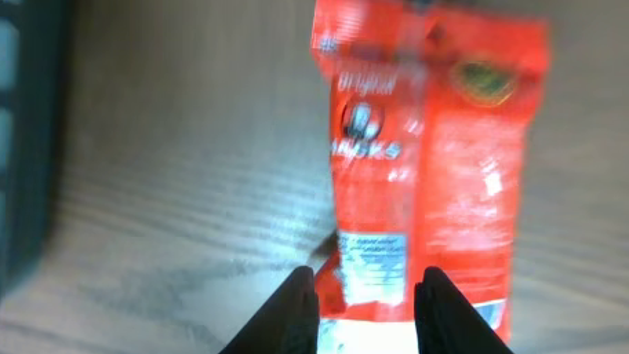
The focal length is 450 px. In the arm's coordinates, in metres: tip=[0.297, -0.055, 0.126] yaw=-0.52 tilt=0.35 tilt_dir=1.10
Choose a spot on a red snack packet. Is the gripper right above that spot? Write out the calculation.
Red snack packet: at (433, 68)
Where the gripper would land: (363, 187)
Error right in the picture ~ 0.029 m
Error up in the picture ~ 0.051 m
Picture right, in the arm's axes = (cos(yaw), sin(yaw)) = (cos(-0.52), sin(-0.52)) = (0.868, -0.497)
Picture up, in the arm's axes = (-sin(yaw), cos(yaw)) = (0.497, 0.868)
Move = error right * picture right + error up * picture up = 0.029 * (0.868, -0.497) + 0.051 * (0.497, 0.868) = (0.051, 0.030) m
Goal = tip + move = (0.297, -0.055) + (0.051, 0.030) = (0.348, -0.025) m
Distance to move = sqrt(0.051**2 + 0.030**2) = 0.059 m
Lined up (within 0.02 m)? 0.059 >= 0.02, so no
